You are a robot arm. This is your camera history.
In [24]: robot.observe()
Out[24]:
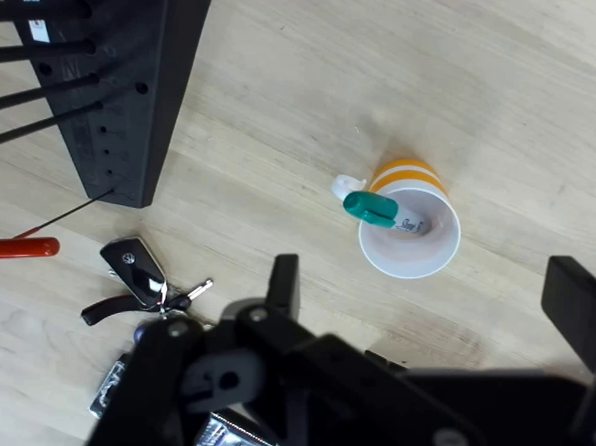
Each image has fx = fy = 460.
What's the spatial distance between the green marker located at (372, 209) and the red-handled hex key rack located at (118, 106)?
227 millimetres

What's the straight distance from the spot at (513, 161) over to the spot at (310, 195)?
177 millimetres

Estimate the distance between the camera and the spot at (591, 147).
351 millimetres

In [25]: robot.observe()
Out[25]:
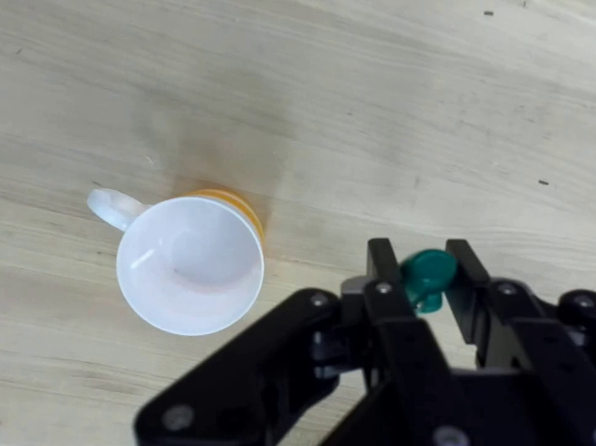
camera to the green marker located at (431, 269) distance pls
145 millimetres

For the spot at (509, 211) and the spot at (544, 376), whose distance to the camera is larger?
the spot at (509, 211)

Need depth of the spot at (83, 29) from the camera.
294 millimetres

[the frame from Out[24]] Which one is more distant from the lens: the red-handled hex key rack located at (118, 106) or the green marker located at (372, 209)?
the red-handled hex key rack

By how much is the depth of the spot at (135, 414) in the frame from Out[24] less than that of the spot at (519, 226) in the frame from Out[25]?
240 millimetres

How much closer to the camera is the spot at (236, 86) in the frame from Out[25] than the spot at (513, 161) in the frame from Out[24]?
65 millimetres

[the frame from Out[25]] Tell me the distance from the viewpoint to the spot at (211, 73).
300 millimetres

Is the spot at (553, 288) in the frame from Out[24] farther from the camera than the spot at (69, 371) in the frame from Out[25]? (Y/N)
N

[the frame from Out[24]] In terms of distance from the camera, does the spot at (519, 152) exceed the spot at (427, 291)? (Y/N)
N

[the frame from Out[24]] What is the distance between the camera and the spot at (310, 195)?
414 millimetres

